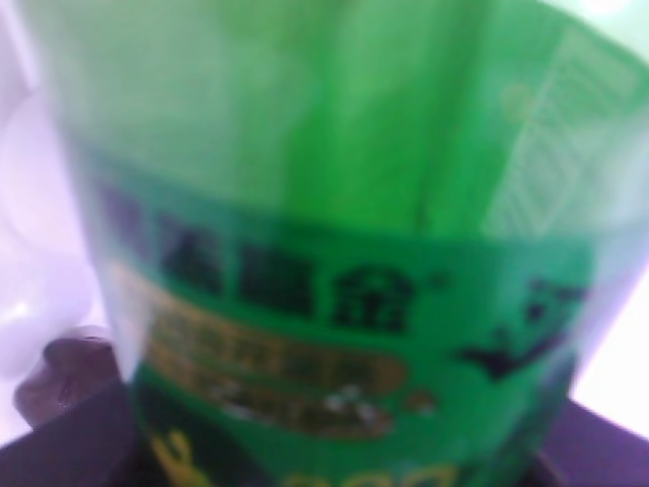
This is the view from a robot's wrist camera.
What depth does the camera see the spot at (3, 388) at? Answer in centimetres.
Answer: 24.2
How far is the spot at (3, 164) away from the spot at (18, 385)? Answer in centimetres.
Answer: 11.4
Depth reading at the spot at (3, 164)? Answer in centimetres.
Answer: 19.7
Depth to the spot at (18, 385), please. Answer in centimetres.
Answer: 24.4
